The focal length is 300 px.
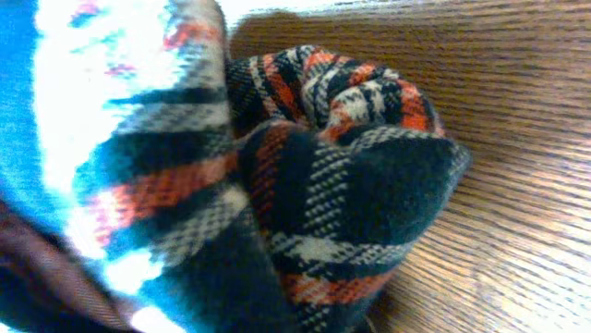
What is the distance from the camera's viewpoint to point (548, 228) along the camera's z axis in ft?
0.25

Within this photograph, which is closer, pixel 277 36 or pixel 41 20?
pixel 41 20

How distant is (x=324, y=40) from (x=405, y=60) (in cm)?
3.3

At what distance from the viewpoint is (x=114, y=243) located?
55 millimetres

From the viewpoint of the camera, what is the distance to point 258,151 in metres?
0.06

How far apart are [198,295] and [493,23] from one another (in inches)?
3.63

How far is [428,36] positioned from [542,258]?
2.69 inches

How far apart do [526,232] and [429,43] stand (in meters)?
0.06

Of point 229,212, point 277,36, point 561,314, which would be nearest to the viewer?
point 229,212

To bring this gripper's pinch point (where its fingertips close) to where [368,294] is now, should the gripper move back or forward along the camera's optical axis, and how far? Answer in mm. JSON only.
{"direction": "back", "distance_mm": 31}

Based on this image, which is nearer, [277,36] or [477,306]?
[477,306]

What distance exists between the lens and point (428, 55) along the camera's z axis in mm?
87

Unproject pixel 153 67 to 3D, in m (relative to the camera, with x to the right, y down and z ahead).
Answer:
(-0.026, -0.018, 0.055)

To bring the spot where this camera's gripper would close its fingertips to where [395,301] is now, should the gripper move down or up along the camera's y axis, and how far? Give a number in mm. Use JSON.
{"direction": "down", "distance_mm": 18}

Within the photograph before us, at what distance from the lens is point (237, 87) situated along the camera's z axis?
95 millimetres

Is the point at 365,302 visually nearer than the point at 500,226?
Yes

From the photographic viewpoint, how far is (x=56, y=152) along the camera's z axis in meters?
0.06

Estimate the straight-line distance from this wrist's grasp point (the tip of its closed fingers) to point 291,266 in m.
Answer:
0.04

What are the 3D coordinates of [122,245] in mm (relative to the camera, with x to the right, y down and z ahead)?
(-31, 15, 55)

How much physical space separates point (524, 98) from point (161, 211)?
0.288 feet

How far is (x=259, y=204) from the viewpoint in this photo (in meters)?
0.06

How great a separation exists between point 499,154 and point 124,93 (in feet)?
0.30

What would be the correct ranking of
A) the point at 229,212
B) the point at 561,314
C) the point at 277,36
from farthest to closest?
1. the point at 277,36
2. the point at 561,314
3. the point at 229,212

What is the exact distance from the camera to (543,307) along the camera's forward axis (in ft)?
0.27

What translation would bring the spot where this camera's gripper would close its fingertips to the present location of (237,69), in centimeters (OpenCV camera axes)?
(-1.8, -6.6, 0.2)

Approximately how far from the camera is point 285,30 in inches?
4.81

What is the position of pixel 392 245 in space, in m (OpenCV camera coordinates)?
(0.020, 0.016, 0.061)
